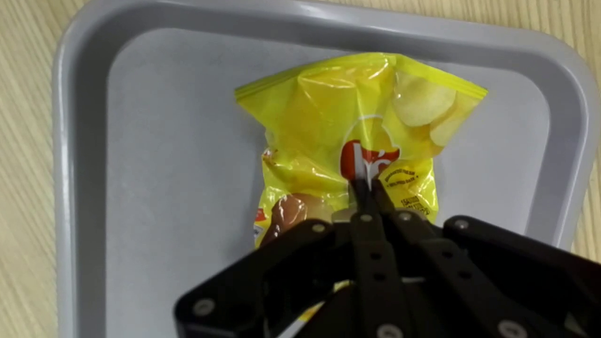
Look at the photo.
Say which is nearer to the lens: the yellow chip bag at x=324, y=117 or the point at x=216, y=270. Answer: Looking at the yellow chip bag at x=324, y=117 and the point at x=216, y=270, the camera sits closer to the yellow chip bag at x=324, y=117.
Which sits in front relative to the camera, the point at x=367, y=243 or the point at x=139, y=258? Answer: Between the point at x=367, y=243 and the point at x=139, y=258, the one more in the foreground is the point at x=367, y=243.
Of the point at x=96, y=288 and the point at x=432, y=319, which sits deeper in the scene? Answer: Checking the point at x=96, y=288 against the point at x=432, y=319, the farther from the camera turns out to be the point at x=96, y=288.
